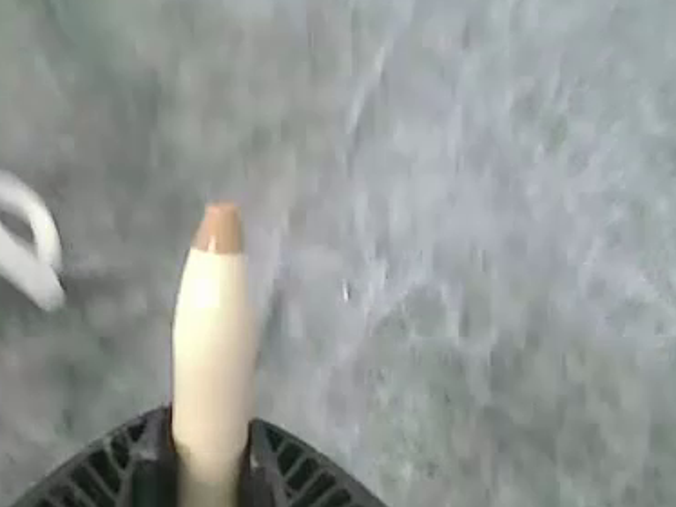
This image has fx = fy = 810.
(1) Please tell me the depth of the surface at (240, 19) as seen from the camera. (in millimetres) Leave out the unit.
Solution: 235
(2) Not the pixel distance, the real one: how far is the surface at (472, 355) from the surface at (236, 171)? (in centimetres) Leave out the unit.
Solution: 8
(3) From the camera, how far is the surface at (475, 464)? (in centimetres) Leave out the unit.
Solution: 21
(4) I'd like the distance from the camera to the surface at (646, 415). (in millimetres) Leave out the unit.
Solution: 210
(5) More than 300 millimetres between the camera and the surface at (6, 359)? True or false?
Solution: false
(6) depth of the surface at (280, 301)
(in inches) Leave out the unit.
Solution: 9
